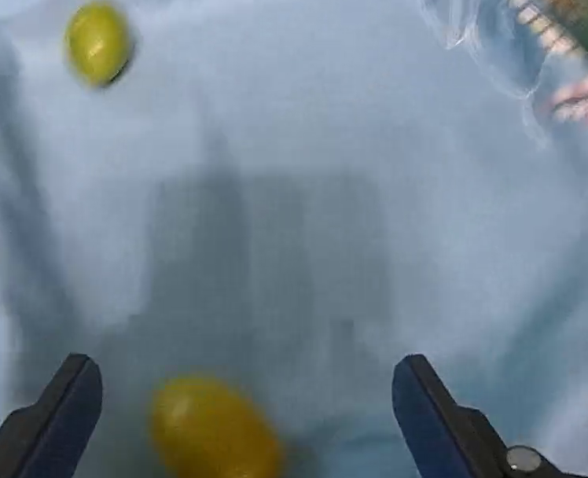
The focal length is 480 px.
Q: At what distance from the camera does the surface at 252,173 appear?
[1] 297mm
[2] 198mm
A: 2
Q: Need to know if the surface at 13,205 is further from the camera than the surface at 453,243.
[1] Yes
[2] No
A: 2
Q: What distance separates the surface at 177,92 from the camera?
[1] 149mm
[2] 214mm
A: 2
